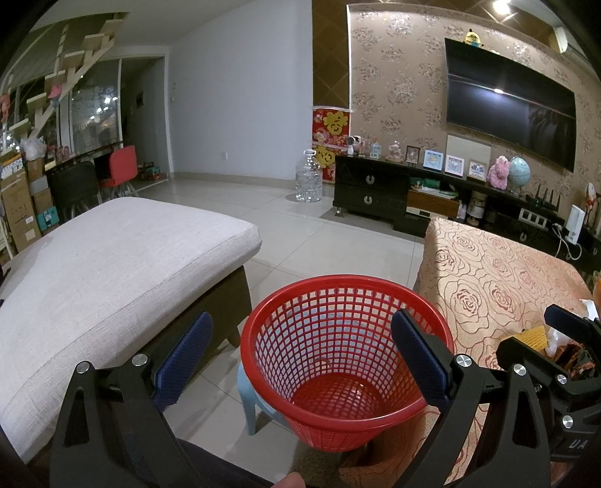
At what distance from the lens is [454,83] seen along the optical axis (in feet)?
3.384

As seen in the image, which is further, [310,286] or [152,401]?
[310,286]

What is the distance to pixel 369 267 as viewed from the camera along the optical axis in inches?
44.59

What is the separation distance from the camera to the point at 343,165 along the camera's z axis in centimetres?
144.7

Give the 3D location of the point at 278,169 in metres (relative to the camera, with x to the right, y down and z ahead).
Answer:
(-0.233, -0.810, 2.257)

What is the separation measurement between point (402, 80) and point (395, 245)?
4.247 ft

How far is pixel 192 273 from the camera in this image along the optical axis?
0.393 metres

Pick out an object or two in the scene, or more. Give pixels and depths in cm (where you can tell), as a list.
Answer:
- red mesh waste basket (340, 360)
- pale blue stool (252, 407)
- large water bottle (308, 181)
- black TV cabinet (369, 191): 144.6 cm
- grey cushioned ottoman (101, 270): 33.5 cm

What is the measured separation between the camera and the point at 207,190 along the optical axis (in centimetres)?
235.2

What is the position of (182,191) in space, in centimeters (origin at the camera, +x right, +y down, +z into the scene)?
(-137.9, -68.1, 239.5)

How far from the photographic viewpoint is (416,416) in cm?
18.5

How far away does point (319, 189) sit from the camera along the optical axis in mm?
1931

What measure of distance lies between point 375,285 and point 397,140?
5.600ft

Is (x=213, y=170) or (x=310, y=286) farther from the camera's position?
(x=213, y=170)

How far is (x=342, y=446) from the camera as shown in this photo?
20.4cm

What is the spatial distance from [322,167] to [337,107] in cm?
56.1

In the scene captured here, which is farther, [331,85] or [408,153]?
[331,85]

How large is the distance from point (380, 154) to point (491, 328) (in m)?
1.421
